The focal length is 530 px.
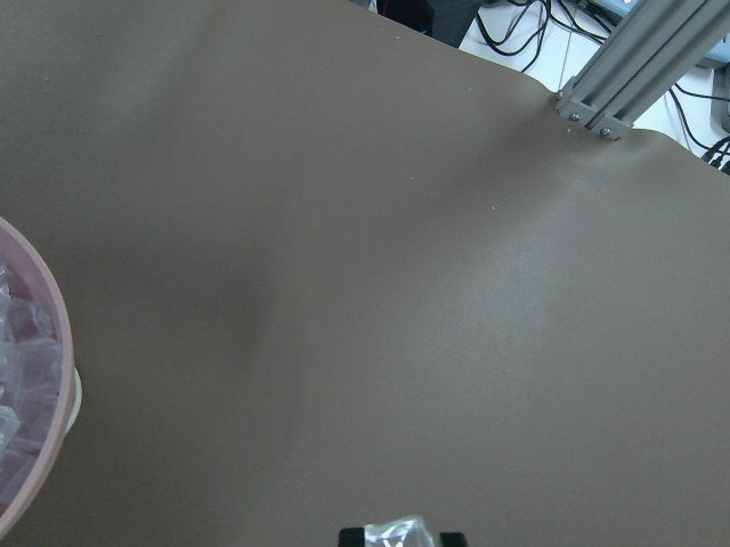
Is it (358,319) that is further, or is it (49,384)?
(358,319)

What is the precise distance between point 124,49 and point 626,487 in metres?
0.499

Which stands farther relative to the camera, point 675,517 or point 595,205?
point 595,205

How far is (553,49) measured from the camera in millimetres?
701

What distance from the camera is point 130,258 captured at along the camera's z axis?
35.4cm

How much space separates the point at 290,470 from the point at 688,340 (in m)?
0.337

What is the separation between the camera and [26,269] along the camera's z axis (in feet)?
0.851

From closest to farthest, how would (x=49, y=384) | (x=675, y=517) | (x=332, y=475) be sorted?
(x=49, y=384) → (x=332, y=475) → (x=675, y=517)

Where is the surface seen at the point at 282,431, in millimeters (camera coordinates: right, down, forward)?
(-52, 98, 334)

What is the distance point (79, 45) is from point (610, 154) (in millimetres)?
463

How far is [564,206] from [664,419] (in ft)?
0.613

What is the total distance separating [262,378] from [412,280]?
0.131m

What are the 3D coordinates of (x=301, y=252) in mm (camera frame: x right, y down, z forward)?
(-46, -18, 385)

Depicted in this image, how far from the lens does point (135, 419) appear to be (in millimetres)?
317

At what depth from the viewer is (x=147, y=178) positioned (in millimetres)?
379

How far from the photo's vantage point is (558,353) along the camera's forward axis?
1.318ft

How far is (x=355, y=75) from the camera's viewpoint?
0.461 m

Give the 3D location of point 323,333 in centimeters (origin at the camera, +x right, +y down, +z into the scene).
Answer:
(-2.9, 3.9, 36.5)

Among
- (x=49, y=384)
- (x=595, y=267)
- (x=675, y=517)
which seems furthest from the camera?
(x=595, y=267)

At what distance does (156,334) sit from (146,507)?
102 mm

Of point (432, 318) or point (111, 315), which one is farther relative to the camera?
point (432, 318)

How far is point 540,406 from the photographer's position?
0.382 m

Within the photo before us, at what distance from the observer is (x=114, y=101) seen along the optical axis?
15.58 inches
